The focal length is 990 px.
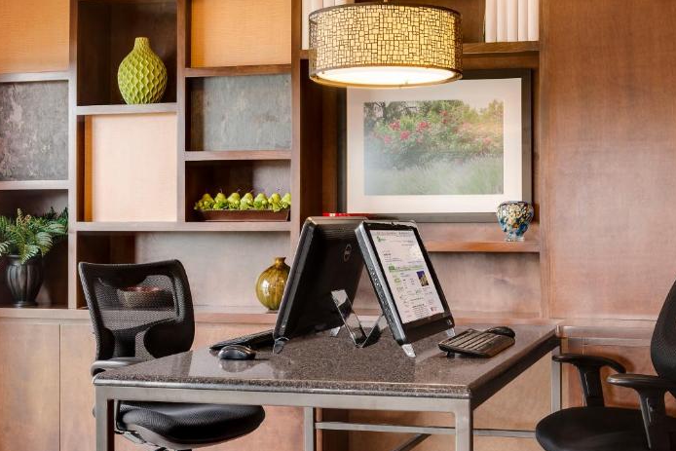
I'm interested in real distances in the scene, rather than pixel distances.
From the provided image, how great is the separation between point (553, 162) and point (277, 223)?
1.28 m

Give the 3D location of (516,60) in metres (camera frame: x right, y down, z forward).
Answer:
(0.83, -0.76, 4.57)

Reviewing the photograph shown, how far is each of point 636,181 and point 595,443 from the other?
128 centimetres

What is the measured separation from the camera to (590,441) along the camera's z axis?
3213 mm

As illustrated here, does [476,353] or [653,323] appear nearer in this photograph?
[476,353]

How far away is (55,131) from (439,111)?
1.90 m

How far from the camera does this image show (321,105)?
4873 millimetres

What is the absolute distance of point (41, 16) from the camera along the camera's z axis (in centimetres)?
499

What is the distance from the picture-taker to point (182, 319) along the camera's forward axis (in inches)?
156

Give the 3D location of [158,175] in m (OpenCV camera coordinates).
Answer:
(-0.86, -0.24, 4.82)

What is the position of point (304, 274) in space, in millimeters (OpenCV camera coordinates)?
(-99, 145, 2936)

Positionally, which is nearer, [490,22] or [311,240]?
[311,240]

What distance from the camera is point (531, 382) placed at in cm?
448

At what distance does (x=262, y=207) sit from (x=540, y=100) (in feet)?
4.45

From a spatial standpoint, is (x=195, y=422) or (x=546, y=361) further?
(x=546, y=361)

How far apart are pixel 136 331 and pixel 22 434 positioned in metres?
1.37

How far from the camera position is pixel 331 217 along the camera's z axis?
4.28 m

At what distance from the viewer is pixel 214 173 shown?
5.02 metres

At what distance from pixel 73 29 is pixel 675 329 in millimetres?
3121

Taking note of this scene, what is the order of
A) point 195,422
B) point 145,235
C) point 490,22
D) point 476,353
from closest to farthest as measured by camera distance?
point 476,353 < point 195,422 < point 490,22 < point 145,235

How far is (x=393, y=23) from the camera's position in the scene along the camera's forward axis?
9.55 feet

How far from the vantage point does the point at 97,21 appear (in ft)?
16.7

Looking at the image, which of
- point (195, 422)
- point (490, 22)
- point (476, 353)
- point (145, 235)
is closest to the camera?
point (476, 353)
